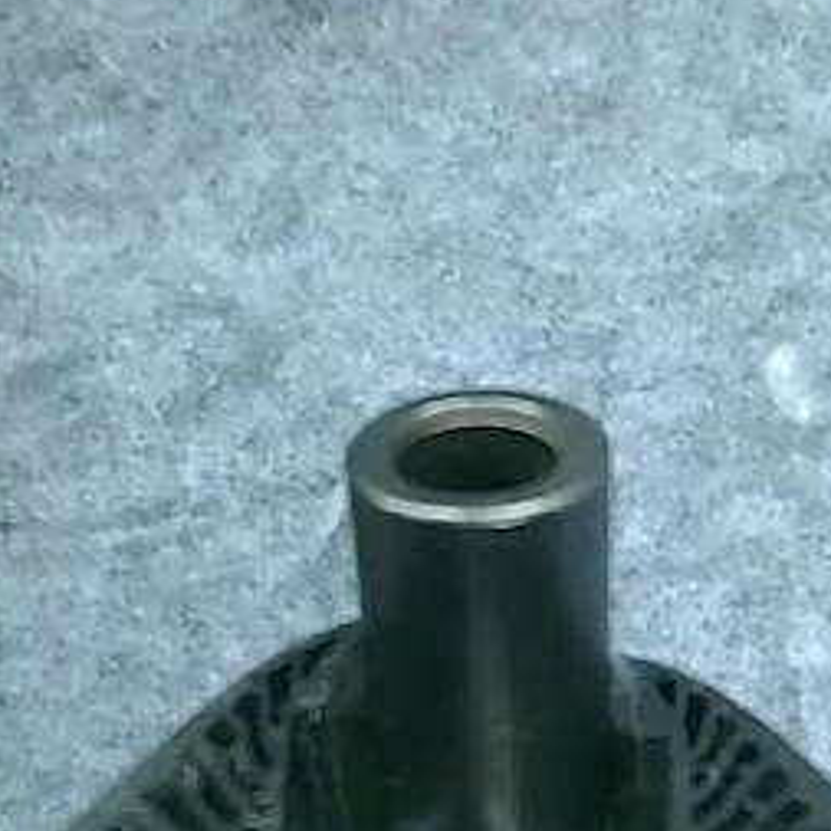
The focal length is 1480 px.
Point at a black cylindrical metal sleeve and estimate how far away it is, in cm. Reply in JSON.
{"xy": [458, 632], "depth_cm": 10.4}
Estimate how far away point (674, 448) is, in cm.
17.3
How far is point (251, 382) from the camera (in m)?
0.182
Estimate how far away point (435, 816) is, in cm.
11.2
